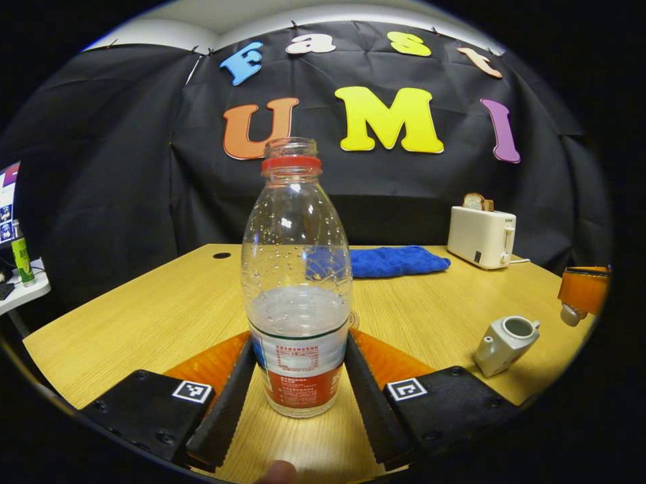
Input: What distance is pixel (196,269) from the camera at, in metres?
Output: 0.412 m
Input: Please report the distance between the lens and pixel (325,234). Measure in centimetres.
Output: 9.7 cm
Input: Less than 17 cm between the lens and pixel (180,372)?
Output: Yes
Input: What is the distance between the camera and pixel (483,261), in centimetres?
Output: 38.2 cm
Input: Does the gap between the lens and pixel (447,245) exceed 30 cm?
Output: Yes
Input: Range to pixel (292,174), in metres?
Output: 0.096 m
